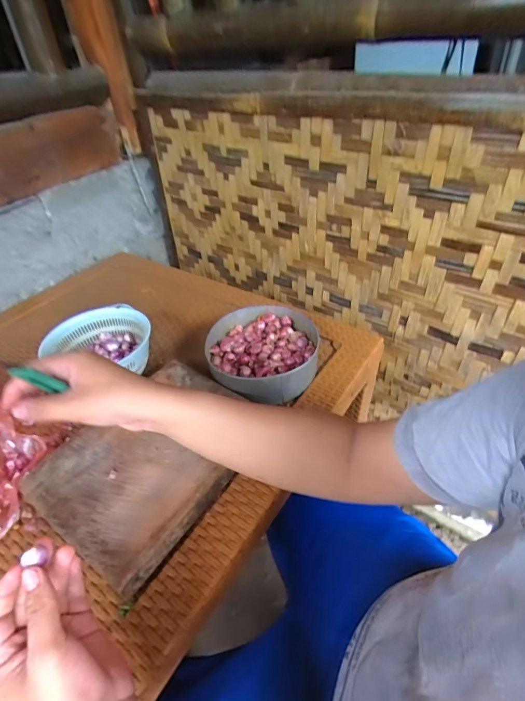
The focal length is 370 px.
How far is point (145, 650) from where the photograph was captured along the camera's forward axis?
377 millimetres

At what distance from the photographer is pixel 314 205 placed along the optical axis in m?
0.81

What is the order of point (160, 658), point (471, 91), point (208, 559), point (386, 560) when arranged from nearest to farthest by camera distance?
1. point (160, 658)
2. point (208, 559)
3. point (386, 560)
4. point (471, 91)

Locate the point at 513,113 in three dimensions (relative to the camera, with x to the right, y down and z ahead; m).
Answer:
(0.361, -0.339, 0.535)

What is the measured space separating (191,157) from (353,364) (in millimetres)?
695

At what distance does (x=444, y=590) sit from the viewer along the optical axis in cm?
31.9

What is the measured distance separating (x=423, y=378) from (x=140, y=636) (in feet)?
2.45

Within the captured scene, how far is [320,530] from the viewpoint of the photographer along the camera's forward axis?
1.857ft

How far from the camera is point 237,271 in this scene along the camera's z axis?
1088 millimetres

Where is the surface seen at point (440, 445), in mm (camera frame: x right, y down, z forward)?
(165, 88, 346)

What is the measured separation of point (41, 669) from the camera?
0.894 feet

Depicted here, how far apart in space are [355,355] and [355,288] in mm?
235

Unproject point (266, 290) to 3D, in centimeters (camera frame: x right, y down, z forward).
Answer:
(1.2, -16.9, 104.4)

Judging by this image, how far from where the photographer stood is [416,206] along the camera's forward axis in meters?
0.67

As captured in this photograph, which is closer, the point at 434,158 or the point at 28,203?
the point at 434,158

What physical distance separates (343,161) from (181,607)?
2.487 ft

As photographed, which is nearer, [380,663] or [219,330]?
[380,663]

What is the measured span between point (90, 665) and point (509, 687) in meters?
0.29

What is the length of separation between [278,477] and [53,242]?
90.6cm

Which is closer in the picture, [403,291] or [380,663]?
[380,663]

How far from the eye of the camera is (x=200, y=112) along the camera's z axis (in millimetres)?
859

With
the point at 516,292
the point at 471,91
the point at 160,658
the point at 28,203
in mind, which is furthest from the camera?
the point at 28,203

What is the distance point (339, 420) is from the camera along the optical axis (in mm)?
448
